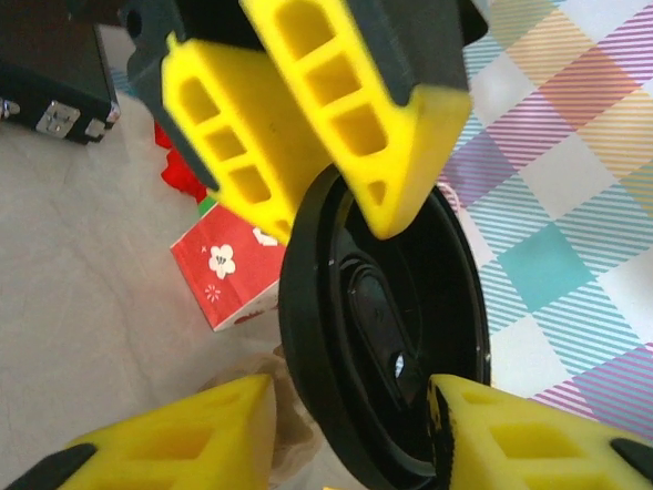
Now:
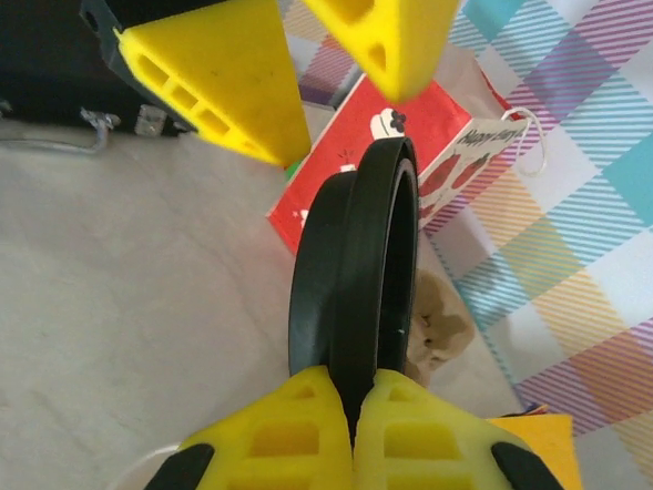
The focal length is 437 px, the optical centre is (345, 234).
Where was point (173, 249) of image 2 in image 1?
[53, 265]
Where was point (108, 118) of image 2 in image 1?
[5, 104]
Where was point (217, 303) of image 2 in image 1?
[96, 334]
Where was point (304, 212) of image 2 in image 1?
[215, 249]
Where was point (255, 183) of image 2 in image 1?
[163, 211]
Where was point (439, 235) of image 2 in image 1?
hidden
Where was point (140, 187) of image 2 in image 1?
[27, 189]
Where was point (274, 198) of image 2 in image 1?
[181, 231]
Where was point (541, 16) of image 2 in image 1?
hidden
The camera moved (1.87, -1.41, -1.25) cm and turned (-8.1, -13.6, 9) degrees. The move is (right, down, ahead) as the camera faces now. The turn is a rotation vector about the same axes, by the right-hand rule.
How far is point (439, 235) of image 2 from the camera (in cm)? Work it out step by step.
Same point in image 1: hidden, so can't triangulate
Estimated depth ≈ 73.2 cm
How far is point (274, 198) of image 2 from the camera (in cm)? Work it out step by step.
Same point in image 1: (181, 231)
Lens distortion: small
Corrected for the turn = (181, 231) rotated by (8.1, 13.6, -9) degrees = (287, 187)
Parallax in x = 287 − 274 = 13 px
Pixels from centre = 287 − 345 = -58 px
Depth = (focal length × move right − pixels from centre × move ahead) / parallax = (437 × 1.87 − (-58) × (-1.25)) / 13 = (817.19 − 72.5) / 13 = 744.69 / 13 = 57.3 cm
